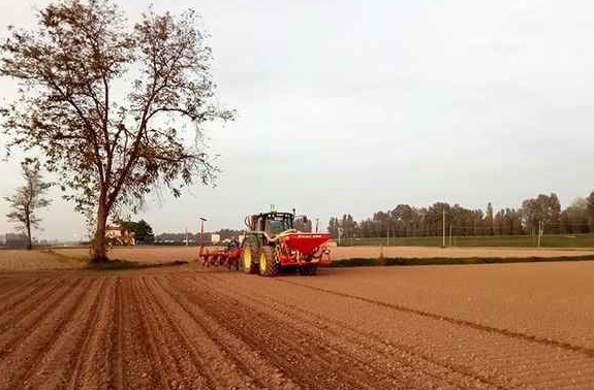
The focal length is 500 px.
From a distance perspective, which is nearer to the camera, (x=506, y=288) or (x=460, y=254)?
(x=506, y=288)

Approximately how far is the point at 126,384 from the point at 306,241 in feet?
44.8

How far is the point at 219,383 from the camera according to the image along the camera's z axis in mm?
5102

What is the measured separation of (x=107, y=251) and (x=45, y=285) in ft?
35.9

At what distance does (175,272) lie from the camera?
23.0 m

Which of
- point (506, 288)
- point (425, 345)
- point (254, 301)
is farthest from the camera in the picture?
point (506, 288)

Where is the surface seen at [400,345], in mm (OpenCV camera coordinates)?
(1478, 2154, 7114)

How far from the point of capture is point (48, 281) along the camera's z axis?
18557 mm

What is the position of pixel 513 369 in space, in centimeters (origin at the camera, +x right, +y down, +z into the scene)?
(257, 208, 586)

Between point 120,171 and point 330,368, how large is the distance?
2292 centimetres

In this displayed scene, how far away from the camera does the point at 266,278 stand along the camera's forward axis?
18953 mm

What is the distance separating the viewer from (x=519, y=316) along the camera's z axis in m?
10.1

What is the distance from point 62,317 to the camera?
9.65 m

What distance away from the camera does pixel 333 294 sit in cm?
1352

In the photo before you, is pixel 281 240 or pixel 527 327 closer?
pixel 527 327

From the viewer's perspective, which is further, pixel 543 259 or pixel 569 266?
pixel 543 259

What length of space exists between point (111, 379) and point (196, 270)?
19.2m

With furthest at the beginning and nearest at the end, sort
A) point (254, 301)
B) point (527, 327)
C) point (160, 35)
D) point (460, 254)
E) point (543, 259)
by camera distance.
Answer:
point (460, 254) → point (543, 259) → point (160, 35) → point (254, 301) → point (527, 327)

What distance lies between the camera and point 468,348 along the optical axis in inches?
276

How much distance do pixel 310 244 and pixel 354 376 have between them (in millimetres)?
13230

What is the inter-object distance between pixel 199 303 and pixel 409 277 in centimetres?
1127

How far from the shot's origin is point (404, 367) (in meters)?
5.88

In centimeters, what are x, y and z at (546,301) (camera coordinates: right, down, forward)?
(632, 271, 1257)
